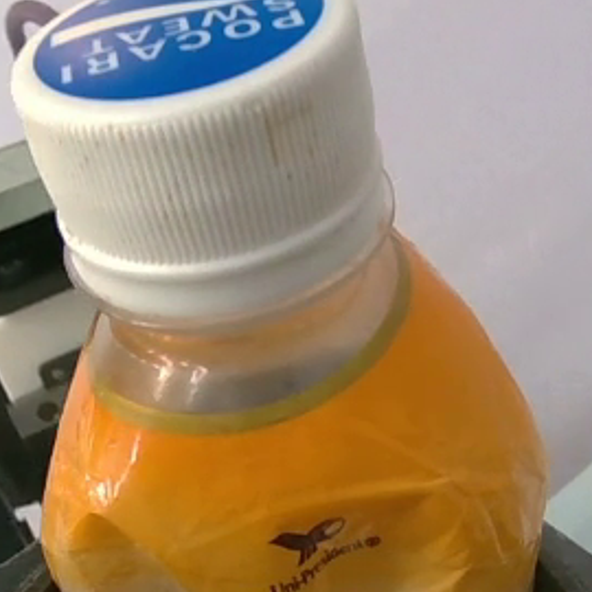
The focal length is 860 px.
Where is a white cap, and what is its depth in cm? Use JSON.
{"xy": [196, 104], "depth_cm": 6.5}
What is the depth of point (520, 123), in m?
0.799
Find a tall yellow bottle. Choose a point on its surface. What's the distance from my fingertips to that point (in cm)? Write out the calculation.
Where the fingertips would meet: pixel (307, 514), depth ~ 14.9 cm
Tall yellow bottle: pixel (292, 520), depth ~ 8.6 cm
Forward = object depth - fingertip depth = 8.6 - 14.9 = -6.3 cm
Right of the fingertips ~ -0.1 cm
Down from the fingertips ~ -0.7 cm
Straight-line distance = sqrt(forward**2 + right**2 + down**2) = sqrt((-6.3)**2 + (-0.1)**2 + (-0.7)**2) = 6.3 cm
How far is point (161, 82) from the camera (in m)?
0.066
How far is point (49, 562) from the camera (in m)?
0.098
